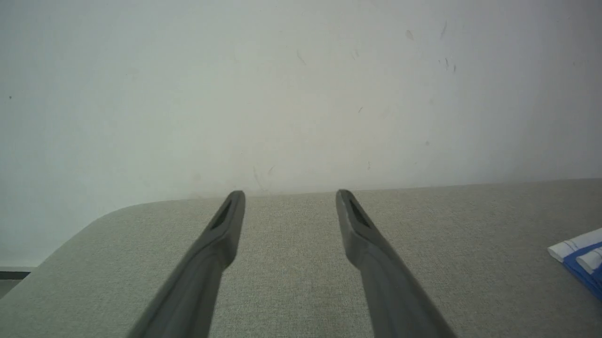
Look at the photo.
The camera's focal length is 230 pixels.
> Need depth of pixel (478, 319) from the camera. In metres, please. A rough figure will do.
0.18 m
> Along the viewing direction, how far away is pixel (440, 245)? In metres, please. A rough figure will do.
0.26 m
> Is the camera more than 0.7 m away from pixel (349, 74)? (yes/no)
no
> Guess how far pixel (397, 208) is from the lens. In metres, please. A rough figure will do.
0.33 m
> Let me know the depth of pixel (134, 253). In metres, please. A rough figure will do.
0.30 m
